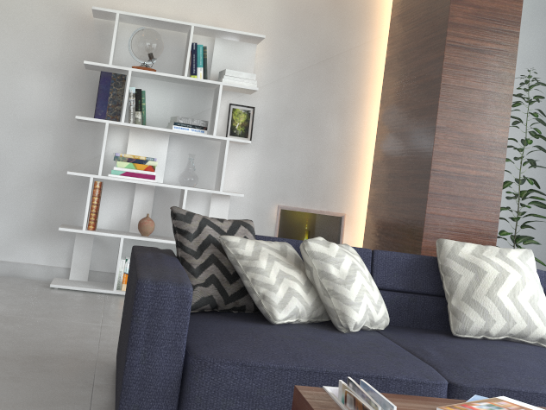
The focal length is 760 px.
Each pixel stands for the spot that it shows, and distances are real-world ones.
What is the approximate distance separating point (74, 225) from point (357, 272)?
2679 millimetres

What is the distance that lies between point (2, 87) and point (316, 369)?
3534 mm

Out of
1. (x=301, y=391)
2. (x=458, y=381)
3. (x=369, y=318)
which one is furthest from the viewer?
(x=369, y=318)

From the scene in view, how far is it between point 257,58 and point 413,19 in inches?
44.3

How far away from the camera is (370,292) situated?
10.00ft

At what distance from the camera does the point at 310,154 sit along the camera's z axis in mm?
5450

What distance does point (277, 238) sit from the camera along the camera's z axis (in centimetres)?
327

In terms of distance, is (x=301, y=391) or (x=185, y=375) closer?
(x=301, y=391)

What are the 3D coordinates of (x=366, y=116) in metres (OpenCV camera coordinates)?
(0.68, -0.64, 5.52)

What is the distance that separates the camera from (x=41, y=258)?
512 cm

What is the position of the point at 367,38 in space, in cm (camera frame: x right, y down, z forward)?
(69, -121, 549)

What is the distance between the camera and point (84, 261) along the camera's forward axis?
16.9ft

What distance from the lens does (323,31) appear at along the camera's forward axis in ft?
17.8

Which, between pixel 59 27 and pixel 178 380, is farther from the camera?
pixel 59 27

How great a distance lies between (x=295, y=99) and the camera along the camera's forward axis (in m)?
5.41

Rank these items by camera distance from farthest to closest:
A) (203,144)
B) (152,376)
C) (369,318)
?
(203,144), (369,318), (152,376)

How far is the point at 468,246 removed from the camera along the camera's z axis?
3347 millimetres

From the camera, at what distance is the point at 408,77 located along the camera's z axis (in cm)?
491

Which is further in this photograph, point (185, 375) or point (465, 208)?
point (465, 208)

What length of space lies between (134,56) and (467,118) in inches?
89.6

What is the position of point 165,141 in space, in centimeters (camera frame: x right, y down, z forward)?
(-74, -43, 521)

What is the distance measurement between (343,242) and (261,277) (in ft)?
8.92

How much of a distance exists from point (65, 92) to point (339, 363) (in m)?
3.36
